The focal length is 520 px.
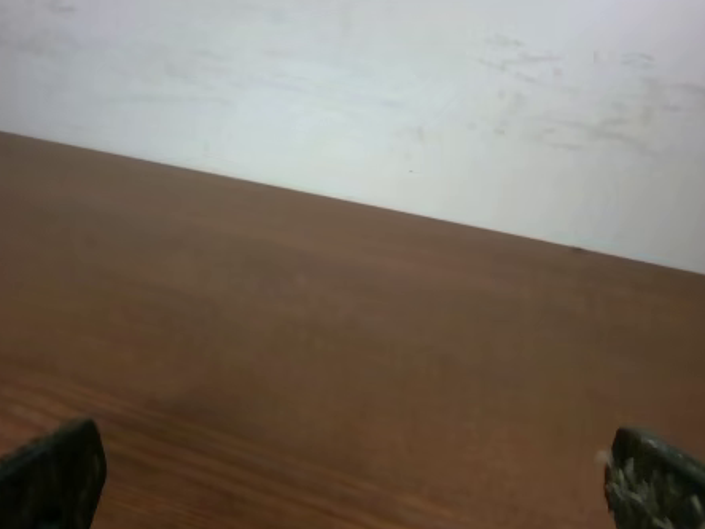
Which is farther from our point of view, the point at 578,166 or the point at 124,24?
the point at 124,24

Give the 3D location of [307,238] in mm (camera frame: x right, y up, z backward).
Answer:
(-47, 28, -547)

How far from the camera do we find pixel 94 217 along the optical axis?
53.3cm

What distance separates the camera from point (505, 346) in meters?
0.419

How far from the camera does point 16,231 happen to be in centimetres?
49.0

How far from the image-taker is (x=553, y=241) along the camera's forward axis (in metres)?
0.605

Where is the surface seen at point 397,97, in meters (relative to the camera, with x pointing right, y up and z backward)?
(0.050, 0.186, -0.576)

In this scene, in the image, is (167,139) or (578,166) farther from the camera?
(167,139)

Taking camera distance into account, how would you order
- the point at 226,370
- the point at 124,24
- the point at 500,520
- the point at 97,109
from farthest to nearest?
the point at 97,109
the point at 124,24
the point at 226,370
the point at 500,520

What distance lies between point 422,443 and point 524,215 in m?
0.360

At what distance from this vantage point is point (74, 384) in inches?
13.10

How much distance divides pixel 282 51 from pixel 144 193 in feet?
0.744

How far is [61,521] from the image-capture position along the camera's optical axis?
0.272 feet

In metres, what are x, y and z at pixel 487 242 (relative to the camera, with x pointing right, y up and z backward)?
(0.153, 0.025, -0.583)

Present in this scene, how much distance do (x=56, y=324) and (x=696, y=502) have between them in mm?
409

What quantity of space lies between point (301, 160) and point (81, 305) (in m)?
0.318

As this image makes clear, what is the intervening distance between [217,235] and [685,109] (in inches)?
19.32

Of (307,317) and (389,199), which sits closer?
(307,317)

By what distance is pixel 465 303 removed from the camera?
1.543 ft

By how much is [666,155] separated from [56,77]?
0.737 meters

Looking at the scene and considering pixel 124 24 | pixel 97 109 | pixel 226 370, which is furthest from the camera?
pixel 97 109

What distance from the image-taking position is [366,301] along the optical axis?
0.452 metres

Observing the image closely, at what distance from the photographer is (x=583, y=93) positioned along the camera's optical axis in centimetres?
52.7
